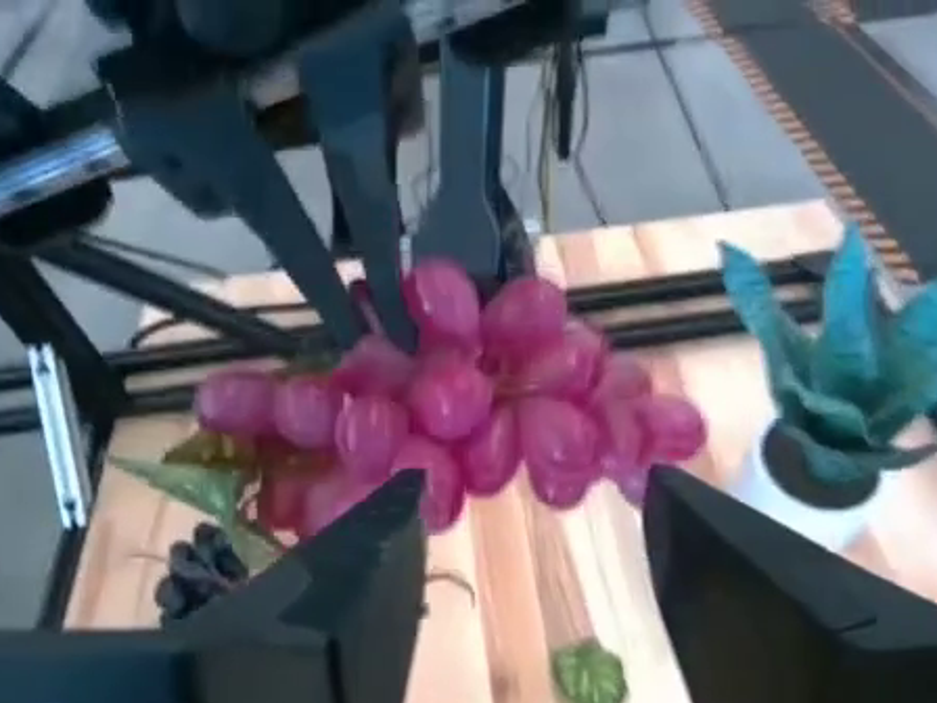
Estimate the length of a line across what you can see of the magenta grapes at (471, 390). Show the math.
Real size ≈ 11.3 cm
Endpoints: (209, 428), (640, 367)
Apparent size = √((640 − 209)² + (428 − 367)²) = 435 px
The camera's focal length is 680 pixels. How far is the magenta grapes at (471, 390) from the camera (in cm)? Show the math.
Distance from the camera = focal length × real size ÷ apparent size = 680 × 11.3 ÷ 435 = 17.7 cm
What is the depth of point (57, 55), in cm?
304.8
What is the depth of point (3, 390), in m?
0.658
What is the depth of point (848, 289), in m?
0.394
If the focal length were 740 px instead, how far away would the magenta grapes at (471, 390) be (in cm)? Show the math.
Distance from the camera = focal length × real size ÷ apparent size = 740 × 11.3 ÷ 435 = 19.2 cm
